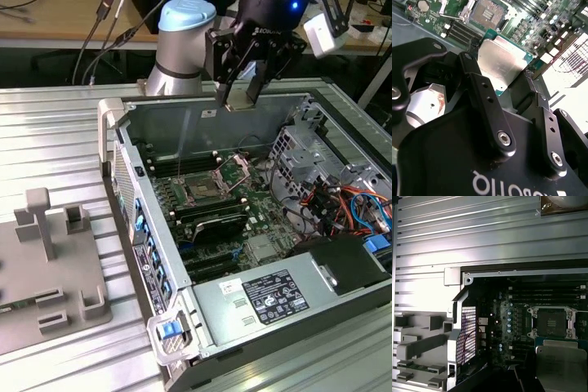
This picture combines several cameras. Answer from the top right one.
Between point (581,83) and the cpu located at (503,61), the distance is 0.155 meters.
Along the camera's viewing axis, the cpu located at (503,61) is 0.148 meters out.
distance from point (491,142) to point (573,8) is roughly 0.347 meters
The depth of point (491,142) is 0.065 meters.
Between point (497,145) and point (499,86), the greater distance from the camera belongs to point (499,86).
